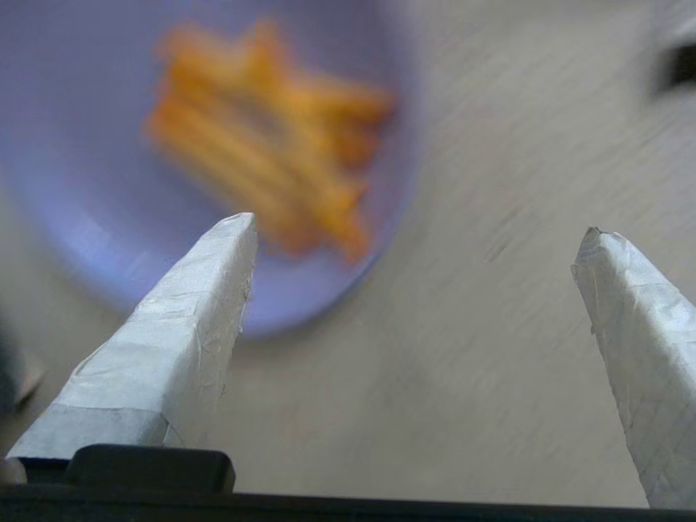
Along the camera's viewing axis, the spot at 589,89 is 162 mm out.
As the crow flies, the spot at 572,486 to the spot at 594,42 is 220 mm.
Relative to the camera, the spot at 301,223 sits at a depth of 215 mm.
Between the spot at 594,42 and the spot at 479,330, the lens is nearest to the spot at 594,42.
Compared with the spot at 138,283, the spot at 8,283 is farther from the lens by 41 mm.
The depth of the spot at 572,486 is 246 mm.
